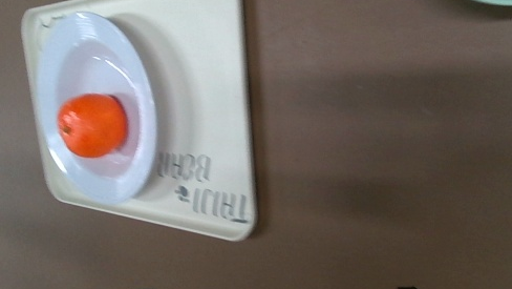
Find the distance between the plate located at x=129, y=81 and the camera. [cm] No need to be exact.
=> 47 centimeters
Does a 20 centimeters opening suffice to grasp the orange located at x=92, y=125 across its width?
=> yes
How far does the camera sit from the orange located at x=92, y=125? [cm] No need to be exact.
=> 45 centimeters
